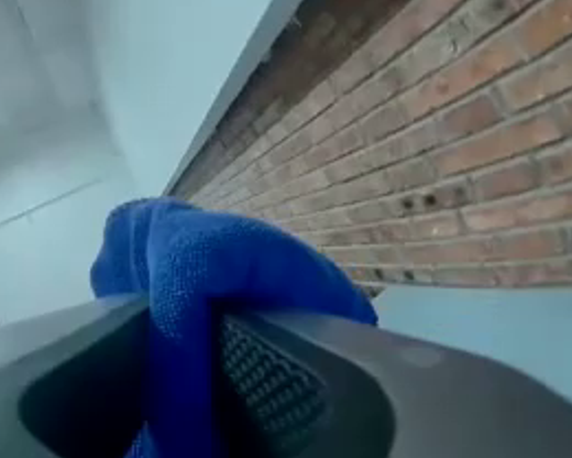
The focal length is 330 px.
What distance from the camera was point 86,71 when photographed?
290.6 cm

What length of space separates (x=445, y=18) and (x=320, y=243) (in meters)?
0.813

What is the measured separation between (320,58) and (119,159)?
12.426 feet

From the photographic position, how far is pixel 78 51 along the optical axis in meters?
2.503

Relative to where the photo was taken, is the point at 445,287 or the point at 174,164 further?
the point at 174,164

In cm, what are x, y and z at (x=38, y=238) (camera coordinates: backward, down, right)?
(-344.0, 28.5, -301.2)

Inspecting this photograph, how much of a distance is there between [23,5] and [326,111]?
100.92 inches

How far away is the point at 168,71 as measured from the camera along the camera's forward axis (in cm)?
106.6

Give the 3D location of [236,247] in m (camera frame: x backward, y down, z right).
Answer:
(-0.100, 0.006, -0.014)

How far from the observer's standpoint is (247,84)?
0.981 metres

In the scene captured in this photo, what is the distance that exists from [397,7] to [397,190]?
0.382 m

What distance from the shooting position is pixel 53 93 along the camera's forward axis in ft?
9.714

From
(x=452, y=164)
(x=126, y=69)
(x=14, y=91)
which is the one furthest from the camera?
(x=14, y=91)

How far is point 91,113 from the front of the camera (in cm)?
364.0

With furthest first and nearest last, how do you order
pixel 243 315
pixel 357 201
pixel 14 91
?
pixel 14 91, pixel 357 201, pixel 243 315

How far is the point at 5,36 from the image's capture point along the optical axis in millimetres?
1756

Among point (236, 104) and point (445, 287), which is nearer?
point (445, 287)

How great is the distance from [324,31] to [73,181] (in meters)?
4.000

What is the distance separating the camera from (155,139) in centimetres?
177.8

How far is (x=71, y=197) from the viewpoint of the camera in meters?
3.564

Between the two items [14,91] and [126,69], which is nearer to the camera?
[126,69]

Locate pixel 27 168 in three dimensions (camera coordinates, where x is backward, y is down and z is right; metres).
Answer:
(-3.297, -0.618, -3.211)

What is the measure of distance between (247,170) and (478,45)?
1004 mm
